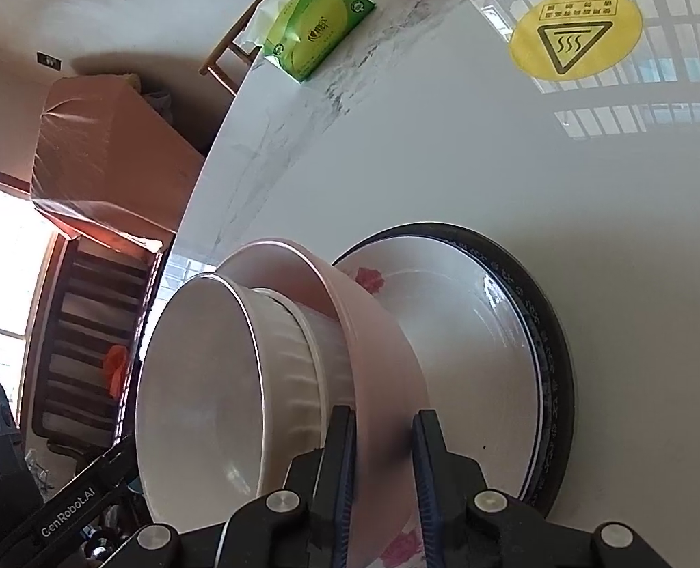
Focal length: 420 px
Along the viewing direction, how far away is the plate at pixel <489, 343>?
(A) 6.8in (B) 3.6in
A
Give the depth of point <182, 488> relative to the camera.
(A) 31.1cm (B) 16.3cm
B
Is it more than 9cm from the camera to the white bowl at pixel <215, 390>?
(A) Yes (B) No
A
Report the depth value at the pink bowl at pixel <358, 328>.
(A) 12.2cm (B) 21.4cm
A
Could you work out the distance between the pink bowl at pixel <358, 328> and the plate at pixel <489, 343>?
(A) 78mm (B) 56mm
A
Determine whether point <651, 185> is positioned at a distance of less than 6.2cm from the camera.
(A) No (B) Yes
A
